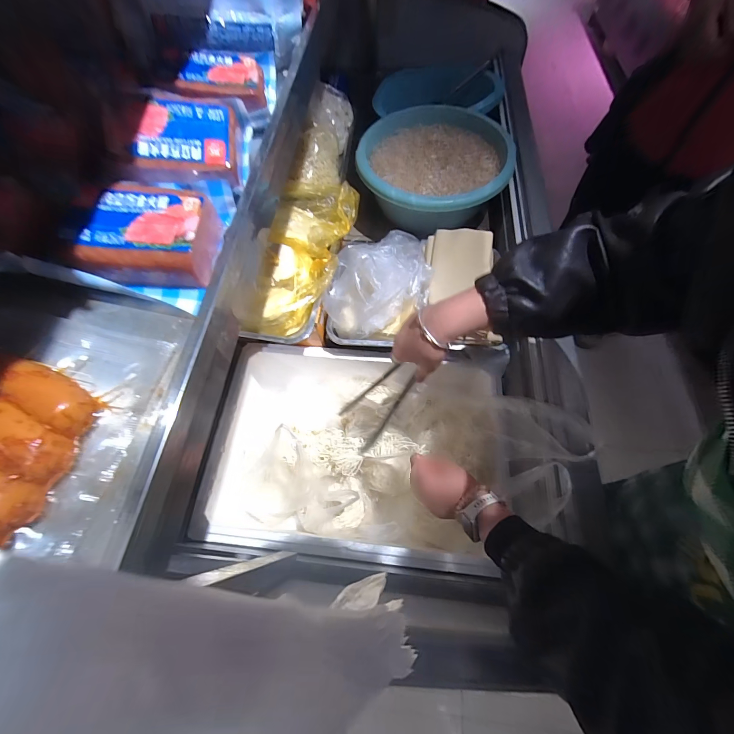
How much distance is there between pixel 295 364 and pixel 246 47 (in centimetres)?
54.3

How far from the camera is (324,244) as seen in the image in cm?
69.9

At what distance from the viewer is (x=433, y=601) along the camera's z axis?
46.4 centimetres

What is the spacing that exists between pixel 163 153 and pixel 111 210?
6.9cm

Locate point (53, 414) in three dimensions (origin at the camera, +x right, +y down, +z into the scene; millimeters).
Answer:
(-181, 27, 188)

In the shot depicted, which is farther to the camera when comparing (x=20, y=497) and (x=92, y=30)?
(x=92, y=30)

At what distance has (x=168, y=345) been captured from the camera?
23.5cm

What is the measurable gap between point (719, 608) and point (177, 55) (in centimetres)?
81.2

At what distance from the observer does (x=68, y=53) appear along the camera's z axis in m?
0.29

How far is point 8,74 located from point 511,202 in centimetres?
85.2

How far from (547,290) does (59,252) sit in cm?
42.6

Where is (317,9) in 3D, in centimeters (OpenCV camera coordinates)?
(-6.8, -48.8, 44.4)

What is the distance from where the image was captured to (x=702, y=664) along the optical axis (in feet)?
0.69

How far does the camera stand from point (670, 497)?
1.664 ft

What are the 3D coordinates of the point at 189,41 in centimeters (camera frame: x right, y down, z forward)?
(-18.5, -33.9, 33.9)

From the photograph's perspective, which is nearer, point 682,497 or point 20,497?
point 20,497

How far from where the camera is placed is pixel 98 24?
310mm

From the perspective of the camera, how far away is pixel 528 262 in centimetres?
35.9

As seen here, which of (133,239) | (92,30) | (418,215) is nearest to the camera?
(133,239)

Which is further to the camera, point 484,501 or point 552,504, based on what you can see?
point 552,504

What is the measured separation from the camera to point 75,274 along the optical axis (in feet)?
0.75

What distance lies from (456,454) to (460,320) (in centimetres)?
33.5

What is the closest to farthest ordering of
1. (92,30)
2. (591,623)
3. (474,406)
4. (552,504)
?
(591,623) < (92,30) < (552,504) < (474,406)
